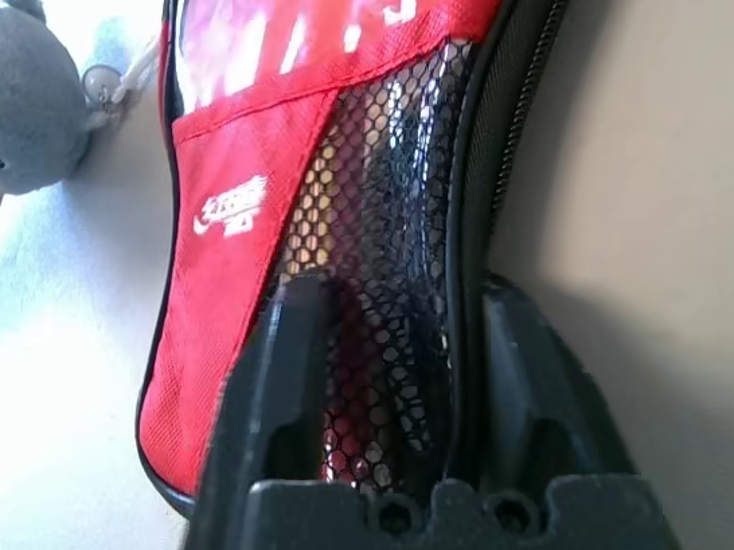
In this image, the small grey-white pouch at <12, 109> is behind the zip edging at <512, 137> by roughly 12.0 centimeters.
The surface at <390, 175> sits 11.4 centimeters from the camera.
The surface at <648, 133> appears at a camera distance of 9.7 centimeters.
Measured from the camera, the surface at <328, 152> is 12.5 centimeters away.
Along the camera's viewing axis, the surface at <676, 504> is 8.3 centimeters out.
The distance separating the zip edging at <512, 137> and the surface at <328, 152> is roughly 4.3 centimeters.
In camera coordinates, the surface at <101, 4> has a depth of 30.4 centimeters.
Relative to the camera, the surface at <417, 203> sits at a depth of 10.7 centimeters.
